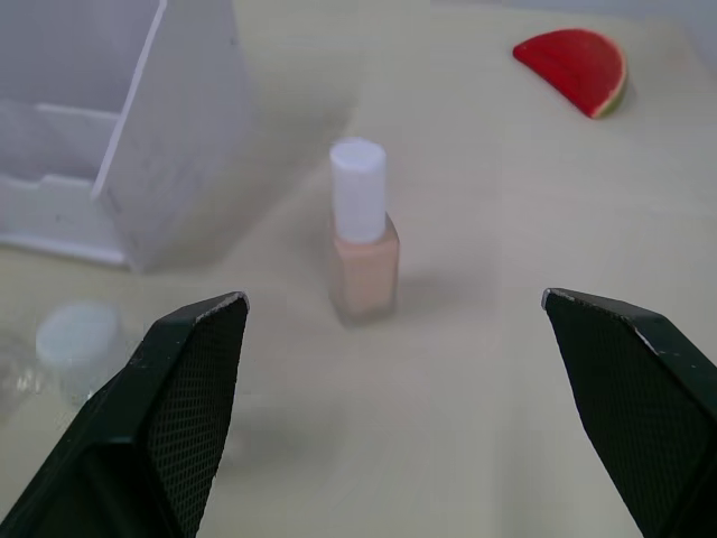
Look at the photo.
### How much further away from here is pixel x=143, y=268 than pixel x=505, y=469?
Approximately 11.6 centimetres.

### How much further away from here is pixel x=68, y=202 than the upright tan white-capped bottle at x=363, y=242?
Approximately 4.2 centimetres.

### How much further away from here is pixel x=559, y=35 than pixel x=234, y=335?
Approximately 36.3 centimetres.

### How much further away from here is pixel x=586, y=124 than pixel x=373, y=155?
Approximately 20.0 centimetres.

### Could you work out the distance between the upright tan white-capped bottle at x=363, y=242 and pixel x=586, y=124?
Approximately 28.6 centimetres.

